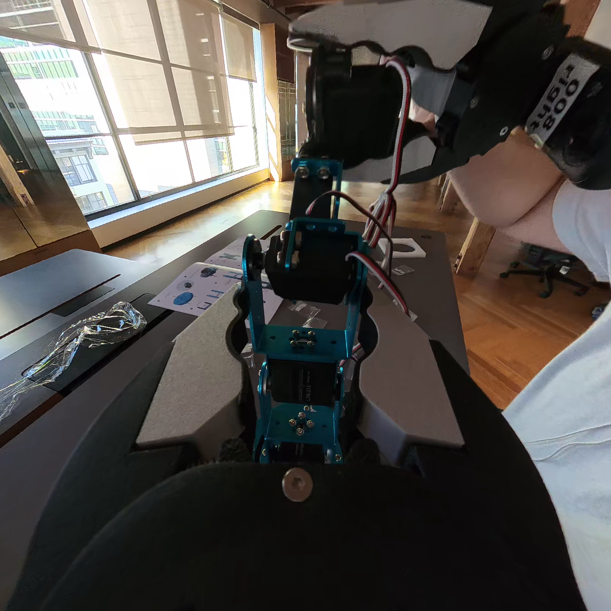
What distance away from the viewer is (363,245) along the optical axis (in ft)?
0.387

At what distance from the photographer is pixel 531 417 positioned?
243 mm

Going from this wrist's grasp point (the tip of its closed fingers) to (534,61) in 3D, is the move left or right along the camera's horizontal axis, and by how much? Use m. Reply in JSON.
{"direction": "right", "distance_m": 0.133}

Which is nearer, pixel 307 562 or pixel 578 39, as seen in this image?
pixel 307 562

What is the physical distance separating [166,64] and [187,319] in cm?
497.5

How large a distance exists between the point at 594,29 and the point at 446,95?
6.602 metres

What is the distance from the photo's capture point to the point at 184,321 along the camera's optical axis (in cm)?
52.4

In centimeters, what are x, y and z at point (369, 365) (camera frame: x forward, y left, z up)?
(8.1, -2.0, -1.9)

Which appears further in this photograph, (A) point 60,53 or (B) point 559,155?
(A) point 60,53

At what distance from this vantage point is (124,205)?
3511 mm

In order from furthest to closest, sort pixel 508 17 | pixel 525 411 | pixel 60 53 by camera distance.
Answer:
pixel 60 53, pixel 525 411, pixel 508 17

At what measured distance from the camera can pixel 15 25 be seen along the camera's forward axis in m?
2.243

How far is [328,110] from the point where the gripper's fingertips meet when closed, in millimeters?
90

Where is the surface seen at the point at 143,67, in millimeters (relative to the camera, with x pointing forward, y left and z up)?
(3384, 2145, 3136)

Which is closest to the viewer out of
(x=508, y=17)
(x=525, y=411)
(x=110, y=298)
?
(x=508, y=17)

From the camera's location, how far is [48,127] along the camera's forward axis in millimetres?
2655

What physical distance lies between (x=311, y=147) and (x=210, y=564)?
0.526ft

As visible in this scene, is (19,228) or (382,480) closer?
(382,480)

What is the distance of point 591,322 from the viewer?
7.162 ft

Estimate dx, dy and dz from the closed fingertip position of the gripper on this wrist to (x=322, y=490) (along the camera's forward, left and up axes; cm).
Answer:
(-10.3, -0.4, -5.0)

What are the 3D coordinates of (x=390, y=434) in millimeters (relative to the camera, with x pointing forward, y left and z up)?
(65, -21, -33)

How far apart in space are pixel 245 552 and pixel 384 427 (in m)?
0.039

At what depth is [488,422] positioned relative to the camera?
0.213 ft

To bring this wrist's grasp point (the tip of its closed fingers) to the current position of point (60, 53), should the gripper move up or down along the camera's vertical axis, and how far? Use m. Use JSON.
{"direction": "up", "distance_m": 2.546}

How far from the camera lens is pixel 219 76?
14.924ft

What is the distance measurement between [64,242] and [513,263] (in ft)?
15.321

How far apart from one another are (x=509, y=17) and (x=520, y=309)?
2.860 meters
